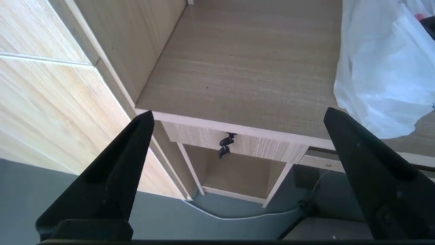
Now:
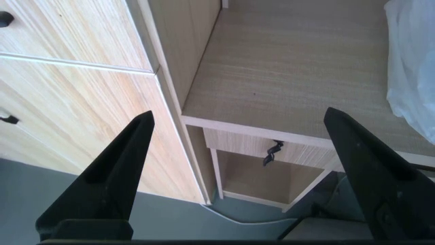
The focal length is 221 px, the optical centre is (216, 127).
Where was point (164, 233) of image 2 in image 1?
[146, 229]
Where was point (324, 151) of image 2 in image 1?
[277, 143]
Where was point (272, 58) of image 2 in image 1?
[230, 53]
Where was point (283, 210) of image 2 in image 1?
[263, 205]
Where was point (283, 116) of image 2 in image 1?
[232, 108]
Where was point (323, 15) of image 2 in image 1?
[285, 12]
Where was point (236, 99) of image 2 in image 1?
[189, 92]
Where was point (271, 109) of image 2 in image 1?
[221, 102]
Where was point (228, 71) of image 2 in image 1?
[185, 65]
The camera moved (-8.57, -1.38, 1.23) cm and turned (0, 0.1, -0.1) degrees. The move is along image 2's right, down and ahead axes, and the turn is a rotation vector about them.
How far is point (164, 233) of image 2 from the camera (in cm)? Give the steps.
In image 1: (146, 229)
Lens distortion: small
With the camera's turn undone = (146, 229) rotated by (0, -0.1, 0.1) degrees = (145, 229)
Shift in x = 145 - 164 = -19 px
Pixels from centre = 145 - 216 = -71 px
Depth = (focal length * move right - pixels from centre * move ahead) / shift = (221 * (-8.57) - (-71) * 1.23) / (-19) = (-1893.97 - (-87.33)) / (-19) = -1806.64 / (-19) = 95.1 cm
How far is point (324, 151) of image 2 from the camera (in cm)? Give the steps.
In image 1: (277, 143)
Lens distortion: small
With the camera's turn undone = (277, 143) rotated by (0, -0.1, 0.1) degrees = (277, 143)
Shift in x = 277 - 324 = -47 px
Pixels from centre = 277 - 216 = 61 px
Depth = (focal length * move right - pixels from centre * move ahead) / shift = (221 * (-8.57) - 61 * 1.23) / (-47) = (-1893.97 - 75.03) / (-47) = -1969 / (-47) = 41.9 cm
